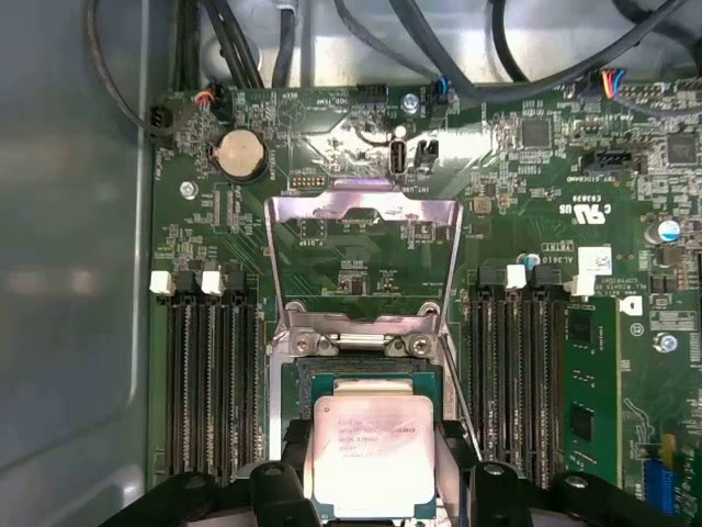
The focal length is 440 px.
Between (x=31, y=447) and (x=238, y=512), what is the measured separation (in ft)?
0.236

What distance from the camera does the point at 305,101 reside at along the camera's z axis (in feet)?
0.610

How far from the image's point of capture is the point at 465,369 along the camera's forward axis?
0.175 m

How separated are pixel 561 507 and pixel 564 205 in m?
0.118

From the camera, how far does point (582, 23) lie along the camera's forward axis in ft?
0.637

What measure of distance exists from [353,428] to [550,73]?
17.4 cm

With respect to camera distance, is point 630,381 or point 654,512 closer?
point 654,512

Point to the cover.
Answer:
(362,200)

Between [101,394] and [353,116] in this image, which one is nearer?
[101,394]

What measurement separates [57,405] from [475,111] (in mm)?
186

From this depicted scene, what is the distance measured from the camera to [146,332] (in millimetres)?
182

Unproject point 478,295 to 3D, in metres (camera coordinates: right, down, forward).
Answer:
(0.052, 0.011, 0.175)

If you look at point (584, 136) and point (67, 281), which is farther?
point (584, 136)

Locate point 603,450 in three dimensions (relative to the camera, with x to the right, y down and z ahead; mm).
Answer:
(86, 61, 144)

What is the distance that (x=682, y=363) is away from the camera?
171 millimetres

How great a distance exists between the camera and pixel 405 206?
18.0cm

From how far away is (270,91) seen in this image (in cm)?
18.7

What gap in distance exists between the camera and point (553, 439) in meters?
0.169
